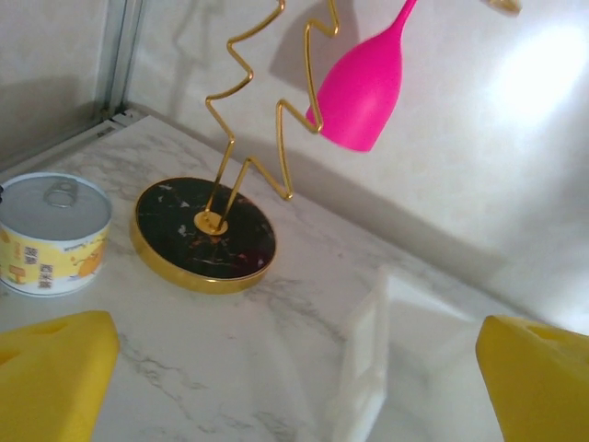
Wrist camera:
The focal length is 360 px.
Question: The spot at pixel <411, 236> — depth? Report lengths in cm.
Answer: 57.3cm.

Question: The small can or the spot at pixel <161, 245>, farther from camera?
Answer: The spot at pixel <161, 245>.

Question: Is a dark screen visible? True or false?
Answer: False.

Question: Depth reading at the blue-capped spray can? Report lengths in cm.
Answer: Blue-capped spray can not visible.

